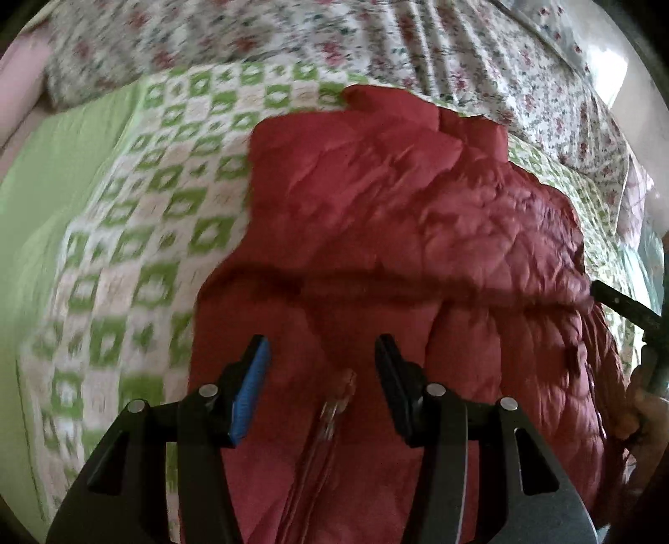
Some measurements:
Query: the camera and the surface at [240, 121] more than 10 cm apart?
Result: yes
